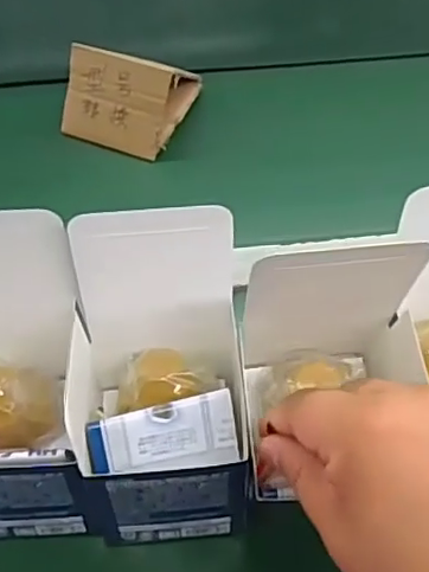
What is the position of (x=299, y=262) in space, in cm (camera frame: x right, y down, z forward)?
(3.6, -1.0, 29.2)

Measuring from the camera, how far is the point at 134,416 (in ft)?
1.143

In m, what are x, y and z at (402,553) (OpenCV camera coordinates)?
(0.065, 0.093, 0.237)

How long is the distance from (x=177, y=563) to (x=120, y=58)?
0.435 m

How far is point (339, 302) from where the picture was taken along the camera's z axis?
33.3 cm

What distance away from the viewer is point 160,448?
35.6 centimetres

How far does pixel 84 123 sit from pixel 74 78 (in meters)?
0.041

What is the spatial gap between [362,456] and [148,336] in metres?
0.167

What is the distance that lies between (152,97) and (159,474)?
1.207 feet

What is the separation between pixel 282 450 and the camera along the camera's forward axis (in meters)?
0.297

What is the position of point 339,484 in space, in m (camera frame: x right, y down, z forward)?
(0.046, 0.074, 0.253)

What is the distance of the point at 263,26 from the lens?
2.698ft

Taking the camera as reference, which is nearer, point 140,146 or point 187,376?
point 187,376

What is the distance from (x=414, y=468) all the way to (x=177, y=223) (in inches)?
6.33

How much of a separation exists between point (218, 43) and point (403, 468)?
2.191ft

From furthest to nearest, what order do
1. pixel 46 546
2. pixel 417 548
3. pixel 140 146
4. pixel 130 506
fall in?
1. pixel 140 146
2. pixel 46 546
3. pixel 130 506
4. pixel 417 548

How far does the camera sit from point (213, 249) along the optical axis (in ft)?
1.118

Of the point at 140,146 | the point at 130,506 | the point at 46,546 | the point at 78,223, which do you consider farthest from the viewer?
the point at 140,146

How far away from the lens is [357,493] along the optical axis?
9.66 inches

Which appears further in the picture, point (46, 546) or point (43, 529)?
point (46, 546)

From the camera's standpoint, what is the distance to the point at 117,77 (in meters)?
0.603

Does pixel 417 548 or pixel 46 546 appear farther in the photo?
pixel 46 546

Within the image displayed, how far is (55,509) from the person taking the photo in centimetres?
37.6
